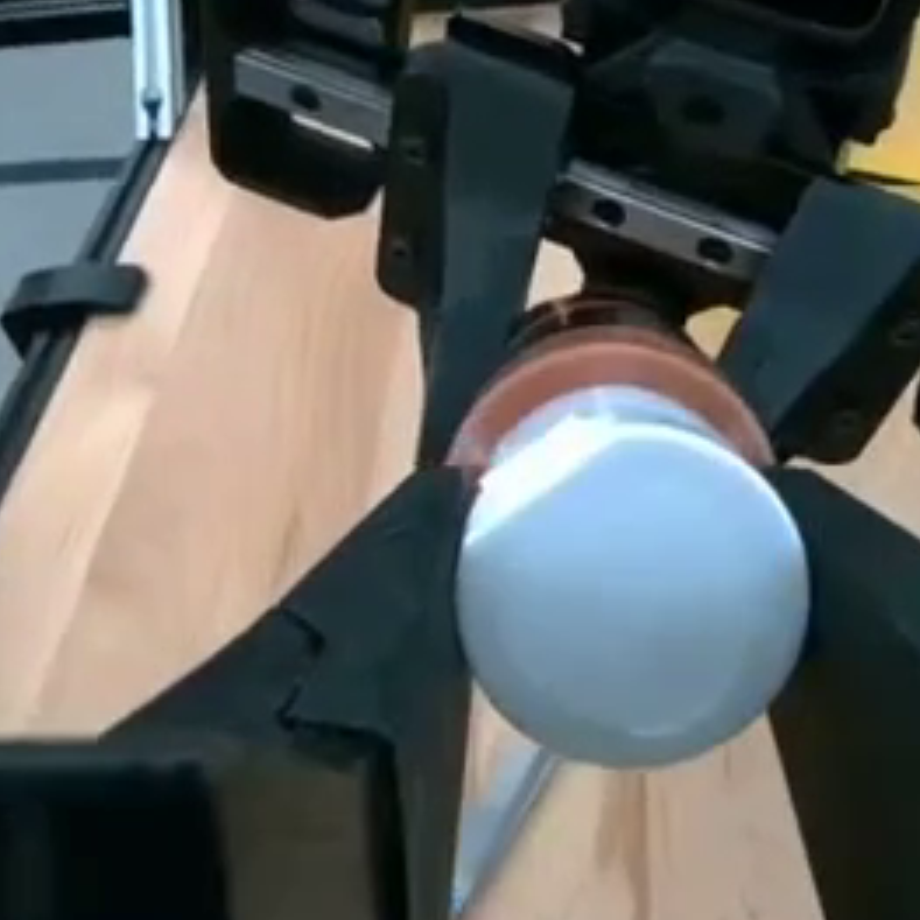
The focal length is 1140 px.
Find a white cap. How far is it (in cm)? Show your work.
Pixel: (519, 624)
Opposite edges: (476, 481), (774, 690)
Span in pixels = sqrt((774 - 476)^2 + (690 - 481)^2) = 364 px
Real span: about 2.7 cm
Depth = focal length * real span / span in pixels = 1140 * 2.7 / 364 = 8.5 cm
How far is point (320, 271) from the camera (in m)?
0.486
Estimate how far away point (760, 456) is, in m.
0.102
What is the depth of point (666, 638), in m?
0.081
